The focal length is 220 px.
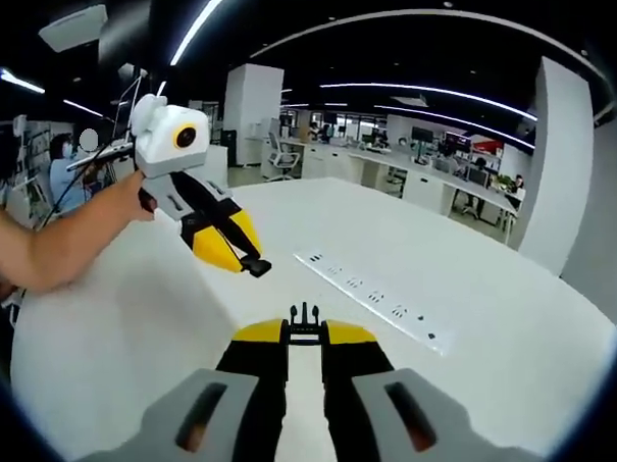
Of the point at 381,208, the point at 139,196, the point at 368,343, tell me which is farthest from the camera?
the point at 381,208

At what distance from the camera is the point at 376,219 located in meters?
0.61

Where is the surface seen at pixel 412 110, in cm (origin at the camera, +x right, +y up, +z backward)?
(273.9, 313.5, -445.8)

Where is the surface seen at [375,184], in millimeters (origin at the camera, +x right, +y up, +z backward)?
(1010, 701, -3038)

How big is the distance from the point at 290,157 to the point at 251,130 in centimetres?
174.5

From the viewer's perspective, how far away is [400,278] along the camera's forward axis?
0.36 meters

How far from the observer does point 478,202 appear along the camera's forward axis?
311.9 centimetres

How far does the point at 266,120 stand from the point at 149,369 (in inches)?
164.41

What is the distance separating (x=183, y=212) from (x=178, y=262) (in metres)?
0.19

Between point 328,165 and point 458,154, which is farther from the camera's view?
point 458,154

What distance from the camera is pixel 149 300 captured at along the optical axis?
231 millimetres

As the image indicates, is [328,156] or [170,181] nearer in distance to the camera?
[170,181]

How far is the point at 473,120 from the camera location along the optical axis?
11.806 feet

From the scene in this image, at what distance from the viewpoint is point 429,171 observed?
216.3 centimetres

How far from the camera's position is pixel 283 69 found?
3930 mm

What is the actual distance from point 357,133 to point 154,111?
516.9 centimetres

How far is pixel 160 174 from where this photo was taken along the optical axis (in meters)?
0.17

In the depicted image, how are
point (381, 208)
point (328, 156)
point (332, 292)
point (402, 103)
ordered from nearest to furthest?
point (332, 292) < point (381, 208) < point (328, 156) < point (402, 103)

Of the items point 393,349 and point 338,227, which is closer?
point 393,349

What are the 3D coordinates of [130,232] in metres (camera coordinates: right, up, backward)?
(-0.423, -0.005, -0.375)

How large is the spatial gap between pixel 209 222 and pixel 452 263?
0.51 m

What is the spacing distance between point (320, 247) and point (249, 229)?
24.2 cm

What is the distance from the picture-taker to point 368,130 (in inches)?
181.52
